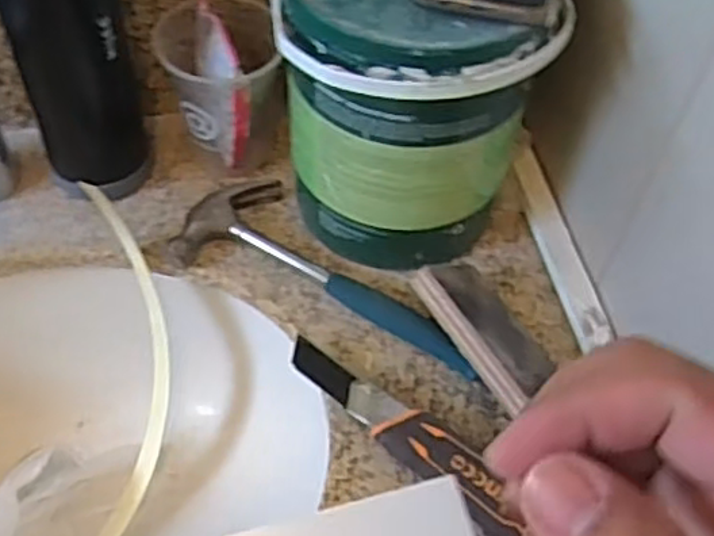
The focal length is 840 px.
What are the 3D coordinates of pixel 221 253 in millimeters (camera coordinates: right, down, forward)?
(-104, -11, 640)

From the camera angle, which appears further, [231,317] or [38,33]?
[231,317]

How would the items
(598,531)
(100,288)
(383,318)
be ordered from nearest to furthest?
(598,531)
(383,318)
(100,288)

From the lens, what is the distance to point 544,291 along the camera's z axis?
0.639 m

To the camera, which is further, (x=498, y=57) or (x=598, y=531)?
(x=498, y=57)

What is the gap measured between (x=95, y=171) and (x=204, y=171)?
91 mm

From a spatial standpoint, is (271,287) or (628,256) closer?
(628,256)

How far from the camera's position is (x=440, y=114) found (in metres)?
0.511

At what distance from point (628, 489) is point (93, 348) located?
0.657 m

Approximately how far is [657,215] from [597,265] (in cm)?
9.5

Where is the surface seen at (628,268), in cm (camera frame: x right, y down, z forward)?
(18.3, 0.0, 56.7)

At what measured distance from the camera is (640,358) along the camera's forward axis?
20.2 cm

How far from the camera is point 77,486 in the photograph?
69.8 centimetres

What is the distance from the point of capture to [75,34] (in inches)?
21.81

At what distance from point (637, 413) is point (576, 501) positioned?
0.95 inches

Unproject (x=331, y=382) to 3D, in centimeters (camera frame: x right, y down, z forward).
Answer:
(-1.7, 7.7, 56.4)

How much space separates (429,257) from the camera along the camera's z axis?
654 mm

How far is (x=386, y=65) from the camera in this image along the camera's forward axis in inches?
18.73

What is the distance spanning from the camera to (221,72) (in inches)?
23.74

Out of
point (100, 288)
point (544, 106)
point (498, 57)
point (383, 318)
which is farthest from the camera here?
point (100, 288)

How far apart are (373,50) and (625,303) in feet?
0.827

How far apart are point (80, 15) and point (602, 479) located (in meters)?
0.476

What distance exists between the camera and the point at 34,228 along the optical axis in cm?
65.1
